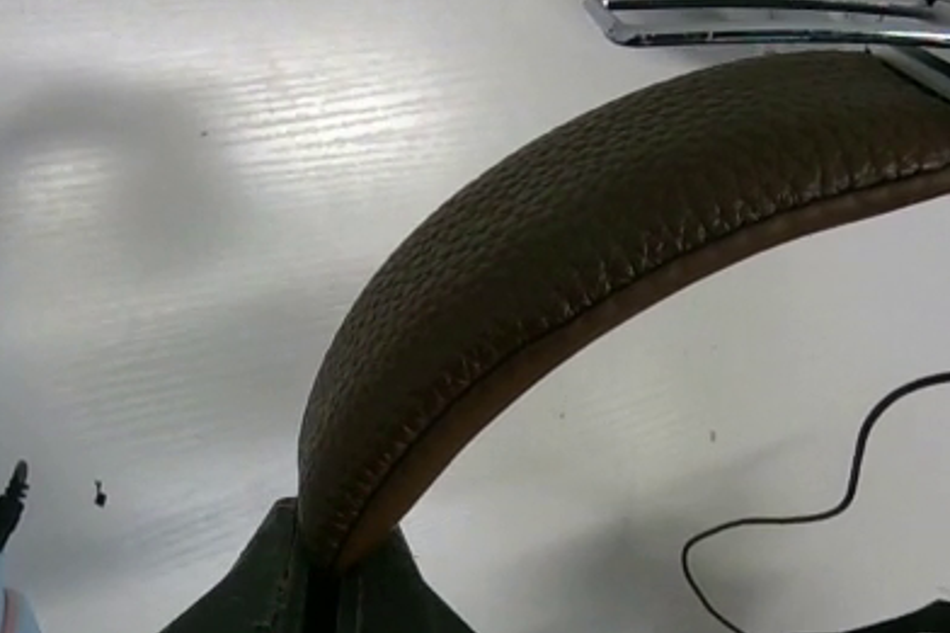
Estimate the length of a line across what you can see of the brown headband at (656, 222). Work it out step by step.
True span ~ 7.7 cm
Edges: (301, 438), (900, 76)
Span in pixels = sqrt((900 - 301)**2 + (438 - 76)**2) = 700 px
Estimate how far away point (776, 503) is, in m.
0.487
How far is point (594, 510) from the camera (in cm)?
42.6
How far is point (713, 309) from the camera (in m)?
0.432
